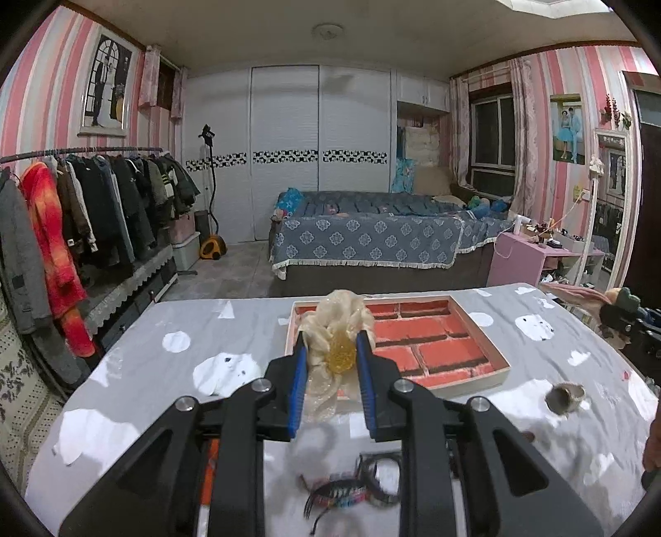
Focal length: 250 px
**Question:** From the camera, how far is the surface at (x=375, y=422)?
**Answer:** 0.06 m.

**Question:** From the camera, how far is the surface at (x=181, y=232)?
**Answer:** 2.44 m.

**Question:** From the camera, how far is the surface at (x=334, y=116)?
**Answer:** 2.99 m.

**Question:** From the camera, how far is the surface at (x=246, y=269)?
**Answer:** 2.63 m.

**Question:** From the camera, how far is the surface at (x=417, y=411)?
**Answer:** 0.06 m.

**Question:** From the camera, how far is the surface at (x=396, y=139)?
**Answer:** 3.19 m.

**Question:** Estimate the true distance between the surface at (x=246, y=269) and the surface at (x=417, y=411).
**Answer:** 2.73 m.

**Question:** How far is the surface at (x=212, y=182) from me, looking through this camera?
**Answer:** 3.07 m.

